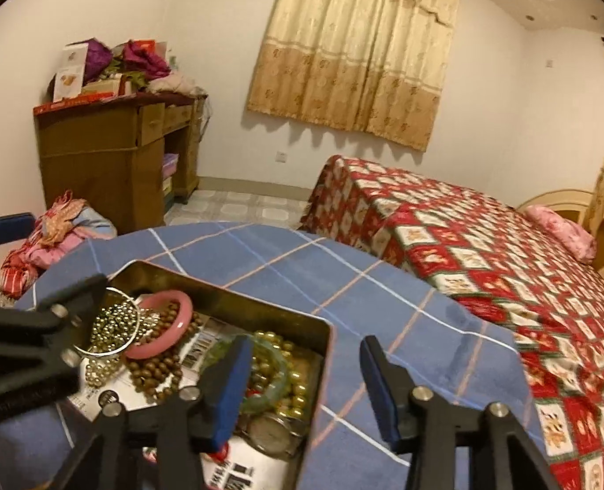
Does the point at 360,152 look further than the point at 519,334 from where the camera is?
Yes

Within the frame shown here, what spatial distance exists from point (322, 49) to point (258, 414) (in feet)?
7.157

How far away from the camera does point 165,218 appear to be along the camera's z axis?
1633 mm

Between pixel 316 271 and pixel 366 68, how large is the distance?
6.694 feet

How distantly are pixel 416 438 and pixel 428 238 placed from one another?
22.07 inches

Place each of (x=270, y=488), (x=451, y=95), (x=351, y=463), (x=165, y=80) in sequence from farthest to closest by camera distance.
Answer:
(x=451, y=95), (x=165, y=80), (x=351, y=463), (x=270, y=488)

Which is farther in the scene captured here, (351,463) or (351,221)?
(351,221)

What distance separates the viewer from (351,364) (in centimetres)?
23.1

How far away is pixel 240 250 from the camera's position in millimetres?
346

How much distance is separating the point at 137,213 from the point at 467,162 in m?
2.708

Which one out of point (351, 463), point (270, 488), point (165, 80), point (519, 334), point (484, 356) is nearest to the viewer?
point (270, 488)

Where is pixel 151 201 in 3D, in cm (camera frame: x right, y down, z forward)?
(-72.7, -22.8, 115.8)

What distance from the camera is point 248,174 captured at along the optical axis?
2182 mm

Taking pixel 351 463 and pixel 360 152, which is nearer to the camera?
pixel 351 463

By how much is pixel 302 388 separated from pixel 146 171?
1184mm

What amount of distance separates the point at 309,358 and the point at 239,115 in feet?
6.848

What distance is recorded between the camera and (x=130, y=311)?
188 mm

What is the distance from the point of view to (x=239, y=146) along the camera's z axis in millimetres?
2048

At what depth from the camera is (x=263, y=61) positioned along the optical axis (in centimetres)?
165.2

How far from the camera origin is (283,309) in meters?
0.214

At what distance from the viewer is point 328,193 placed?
4.168ft

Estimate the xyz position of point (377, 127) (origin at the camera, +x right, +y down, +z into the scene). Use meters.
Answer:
(0.587, -0.948, 1.943)

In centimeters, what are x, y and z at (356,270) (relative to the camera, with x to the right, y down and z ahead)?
(7.5, 3.4, 36.2)
